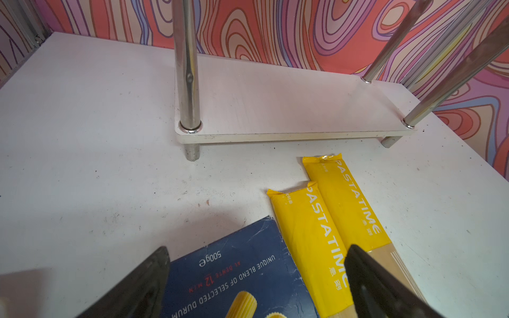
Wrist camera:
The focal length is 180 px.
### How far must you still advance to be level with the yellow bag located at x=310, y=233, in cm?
10.6

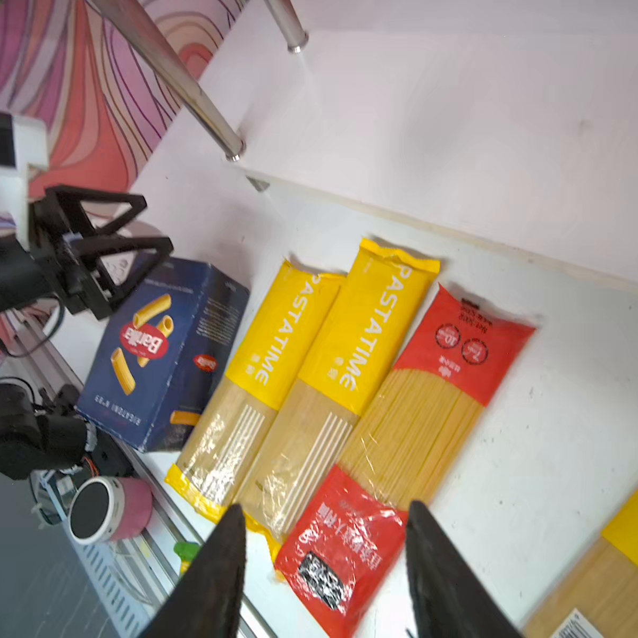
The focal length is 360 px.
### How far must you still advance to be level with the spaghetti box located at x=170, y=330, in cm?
28.8

